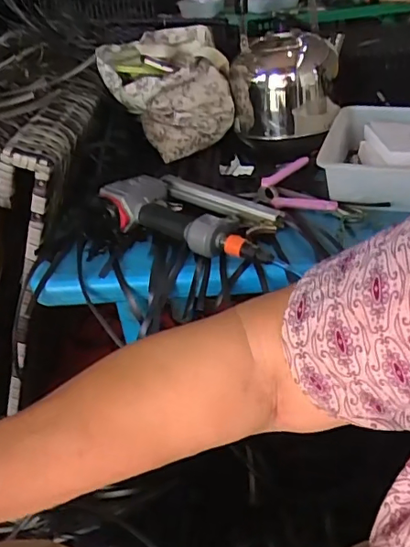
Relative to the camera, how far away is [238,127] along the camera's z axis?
95.2cm

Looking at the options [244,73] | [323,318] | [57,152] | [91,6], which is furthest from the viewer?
[91,6]

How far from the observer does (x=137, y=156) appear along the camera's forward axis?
945mm

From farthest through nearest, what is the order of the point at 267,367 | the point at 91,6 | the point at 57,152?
the point at 91,6
the point at 57,152
the point at 267,367

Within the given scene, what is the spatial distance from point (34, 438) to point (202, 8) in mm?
2645

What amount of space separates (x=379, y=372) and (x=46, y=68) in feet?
2.898

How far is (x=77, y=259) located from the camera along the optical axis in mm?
693

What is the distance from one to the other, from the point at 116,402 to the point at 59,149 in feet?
1.590

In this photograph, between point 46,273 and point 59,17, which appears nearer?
point 46,273

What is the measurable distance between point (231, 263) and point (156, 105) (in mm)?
375

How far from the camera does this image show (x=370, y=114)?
0.898 meters

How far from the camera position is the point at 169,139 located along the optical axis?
89.0 cm

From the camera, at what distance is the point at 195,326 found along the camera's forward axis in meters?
0.331

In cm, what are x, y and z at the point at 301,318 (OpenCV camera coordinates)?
(5.5, 2.6, 29.0)

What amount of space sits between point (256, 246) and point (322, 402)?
0.372 meters

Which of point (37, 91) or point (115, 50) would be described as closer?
point (37, 91)

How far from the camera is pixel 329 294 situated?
0.279 m

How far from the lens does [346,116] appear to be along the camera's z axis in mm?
890

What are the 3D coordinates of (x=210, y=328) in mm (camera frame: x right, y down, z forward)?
(4, 35, 328)

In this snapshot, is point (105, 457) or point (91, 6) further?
point (91, 6)

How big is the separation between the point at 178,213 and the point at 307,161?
0.254 metres

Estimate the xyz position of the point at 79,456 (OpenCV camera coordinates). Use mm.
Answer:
(-65, 95, 268)

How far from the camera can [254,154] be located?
2.967ft
